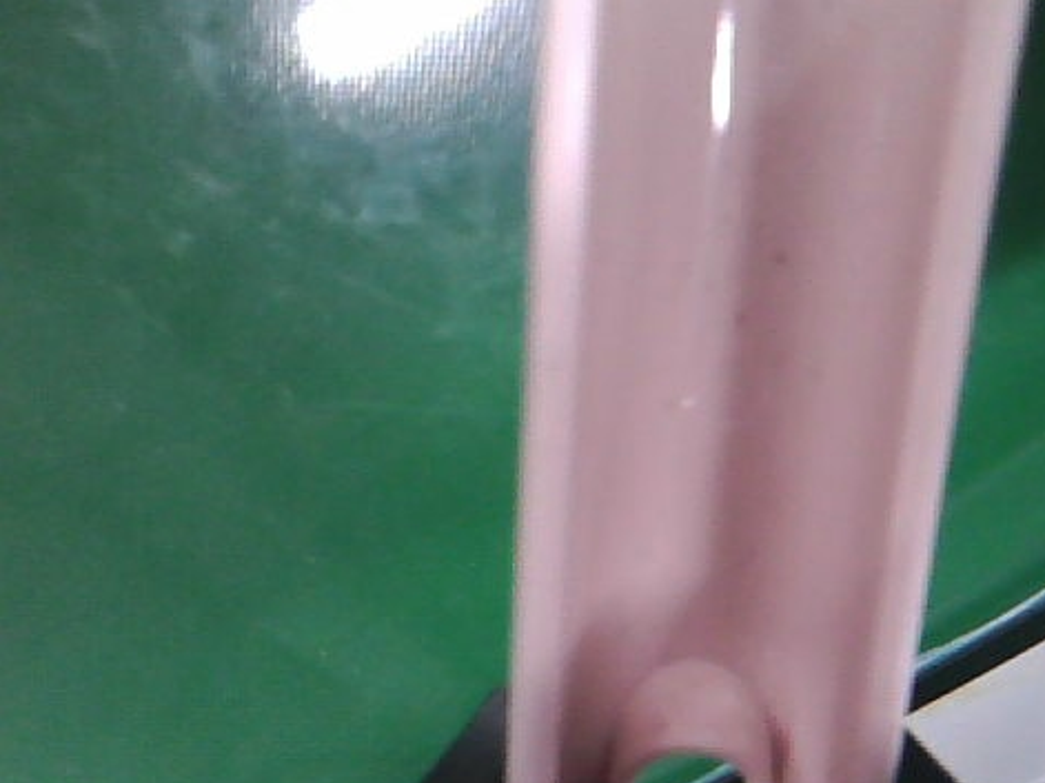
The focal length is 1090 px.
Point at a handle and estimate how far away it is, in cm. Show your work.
Pixel: (751, 440)
Edges: (521, 516), (935, 535)
Apparent size = √((935 − 521)² + (535 − 516)²) = 414 px
True size ≈ 3.4 cm
Distance = focal length × true size ÷ apparent size = 1090 × 3.4 ÷ 414 = 9.0 cm
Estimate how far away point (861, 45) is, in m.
0.082
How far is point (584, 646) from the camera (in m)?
0.090
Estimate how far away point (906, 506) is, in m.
0.088
